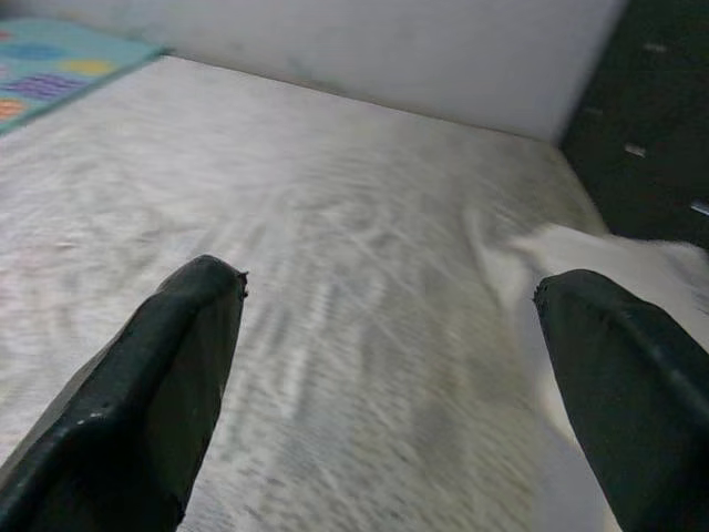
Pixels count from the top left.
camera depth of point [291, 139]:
1054 mm.
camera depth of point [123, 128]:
947 mm.
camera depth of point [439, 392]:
566 mm.
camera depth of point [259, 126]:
1072 mm.
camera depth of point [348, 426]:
505 mm.
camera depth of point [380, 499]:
450 mm.
